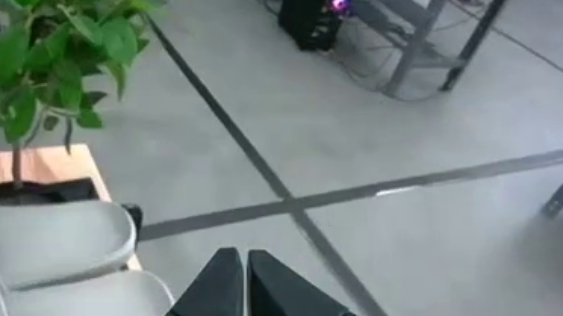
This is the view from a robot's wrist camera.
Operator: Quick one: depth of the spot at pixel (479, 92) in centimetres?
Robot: 381 cm or so.
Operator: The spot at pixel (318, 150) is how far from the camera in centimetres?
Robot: It's 259 cm away.
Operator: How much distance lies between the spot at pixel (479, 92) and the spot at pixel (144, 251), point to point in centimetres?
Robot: ~293 cm
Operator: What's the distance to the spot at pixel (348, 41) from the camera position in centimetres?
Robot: Close to 368 cm.
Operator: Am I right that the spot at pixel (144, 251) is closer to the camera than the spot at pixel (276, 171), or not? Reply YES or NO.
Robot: YES.
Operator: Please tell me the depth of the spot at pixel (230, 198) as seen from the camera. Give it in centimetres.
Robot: Depth: 209 cm.
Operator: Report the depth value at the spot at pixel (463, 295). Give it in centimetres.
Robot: Close to 208 cm.
